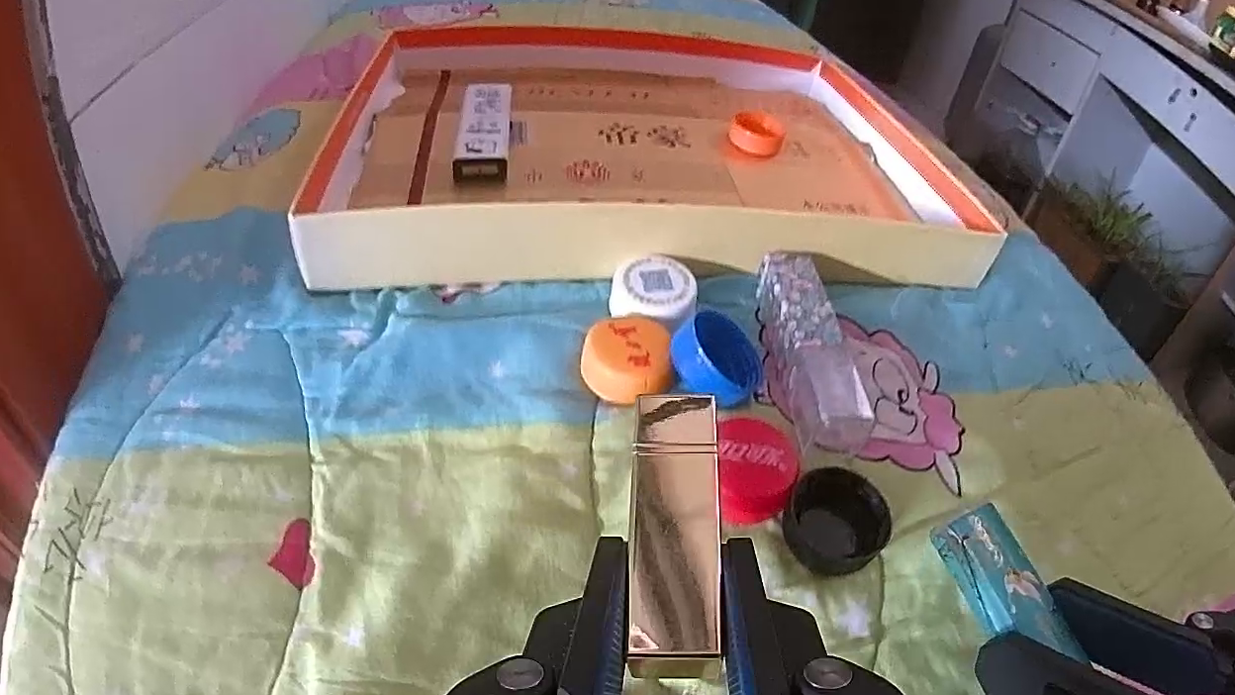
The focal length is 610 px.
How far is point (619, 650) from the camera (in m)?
0.092
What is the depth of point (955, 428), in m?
0.207
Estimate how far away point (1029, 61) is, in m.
1.174
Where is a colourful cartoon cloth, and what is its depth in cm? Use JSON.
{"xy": [297, 498], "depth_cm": 14.1}
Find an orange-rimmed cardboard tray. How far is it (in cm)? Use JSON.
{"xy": [621, 158], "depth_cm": 27.9}
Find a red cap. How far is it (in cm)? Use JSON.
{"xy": [759, 467], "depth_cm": 16.4}
